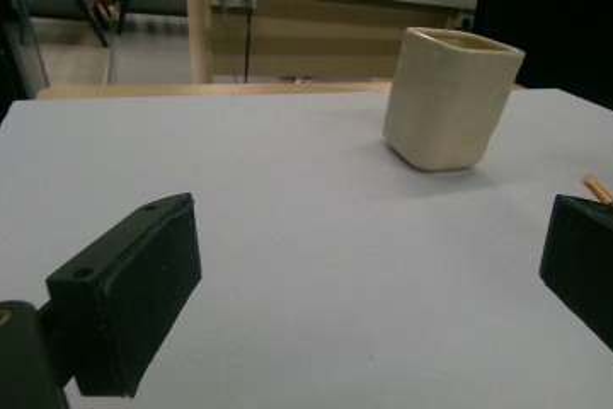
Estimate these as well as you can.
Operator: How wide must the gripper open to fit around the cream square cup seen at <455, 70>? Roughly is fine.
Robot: 10 cm
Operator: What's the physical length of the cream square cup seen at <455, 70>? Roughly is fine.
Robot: 14 cm
